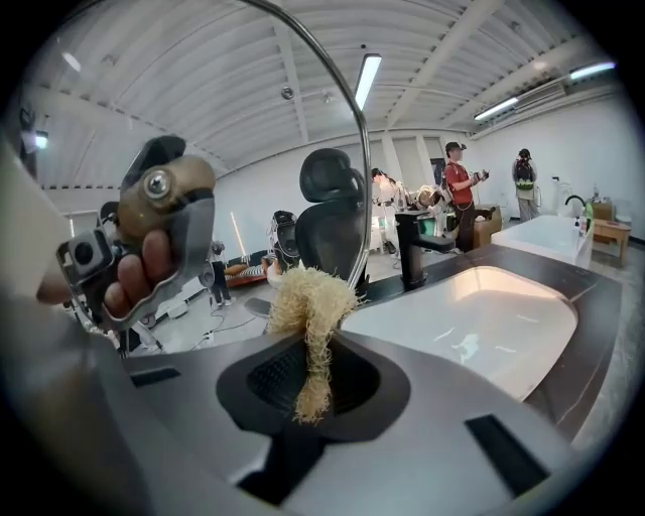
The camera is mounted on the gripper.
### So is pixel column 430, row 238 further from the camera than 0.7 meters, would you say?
No.

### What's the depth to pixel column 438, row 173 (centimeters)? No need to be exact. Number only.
316

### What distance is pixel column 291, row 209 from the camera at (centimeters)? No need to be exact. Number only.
332

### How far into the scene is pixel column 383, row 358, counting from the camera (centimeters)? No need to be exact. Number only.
6

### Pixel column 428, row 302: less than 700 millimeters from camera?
Yes.

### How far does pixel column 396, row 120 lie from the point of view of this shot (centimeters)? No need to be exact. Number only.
241

